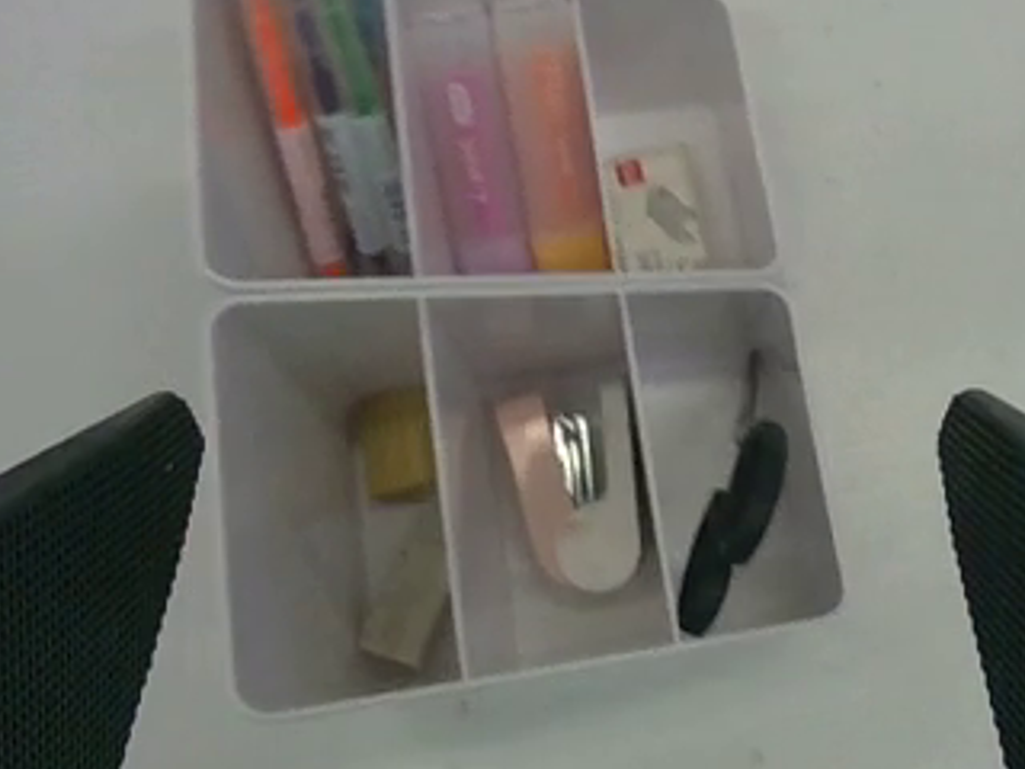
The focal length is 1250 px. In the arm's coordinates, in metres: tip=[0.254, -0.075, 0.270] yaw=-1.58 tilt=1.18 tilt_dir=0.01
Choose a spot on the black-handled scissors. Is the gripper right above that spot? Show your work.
Black-handled scissors: pixel (728, 498)
Where the gripper would land: (624, 625)
Offset right in the picture ≈ 0.030 m
Offset up in the picture ≈ 0.028 m
Picture right, in the arm's axes = (cos(yaw), sin(yaw)) = (cos(-1.58), sin(-1.58)) = (-0.009, -1.000)
Picture up, in the arm's axes = (-sin(yaw), cos(yaw)) = (1.000, -0.009)
Move = offset right × picture right + offset up × picture up = 0.030 × (-0.009, -1.000) + 0.028 × (1.000, -0.009) = (0.028, -0.030) m
Goal = tip + move = (0.254, -0.075) + (0.028, -0.030) = (0.282, -0.105) m
Length of the move = √(0.028² + (-0.030)²) = 0.041 m
Lined up (within 0.02 m)? 0.041 ≥ 0.02, so no
